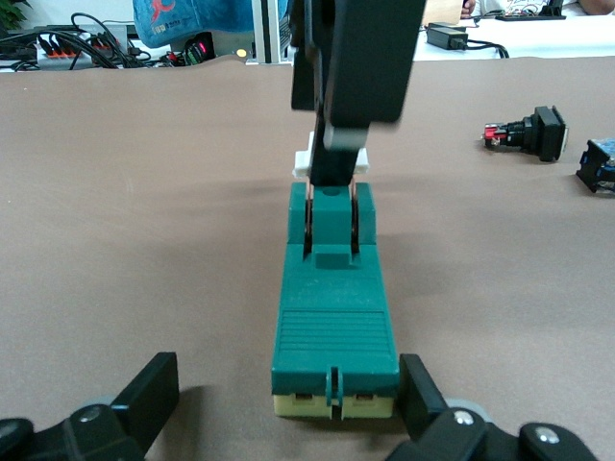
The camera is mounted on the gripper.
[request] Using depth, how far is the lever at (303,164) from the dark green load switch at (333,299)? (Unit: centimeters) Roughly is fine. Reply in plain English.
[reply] The direct distance between the lever at (303,164) and the dark green load switch at (333,299) works out to 8 centimeters.
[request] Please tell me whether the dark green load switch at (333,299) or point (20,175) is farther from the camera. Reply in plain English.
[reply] Of the dark green load switch at (333,299) and point (20,175), the more distant from the viewpoint is point (20,175).
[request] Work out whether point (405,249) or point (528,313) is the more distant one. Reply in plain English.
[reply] Between point (405,249) and point (528,313), the greater distance from the camera belongs to point (405,249).
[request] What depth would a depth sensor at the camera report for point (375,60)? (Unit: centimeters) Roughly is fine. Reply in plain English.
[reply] The z-distance from the camera to point (375,60) is 13 centimeters.
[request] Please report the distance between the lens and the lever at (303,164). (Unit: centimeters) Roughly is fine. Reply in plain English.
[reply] The camera sees the lever at (303,164) at a depth of 20 centimeters.
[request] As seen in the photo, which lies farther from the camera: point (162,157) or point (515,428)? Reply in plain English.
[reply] Comparing how far point (162,157) and point (515,428) are from the camera, the farther is point (162,157).
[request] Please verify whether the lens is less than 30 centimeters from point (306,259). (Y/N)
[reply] Y
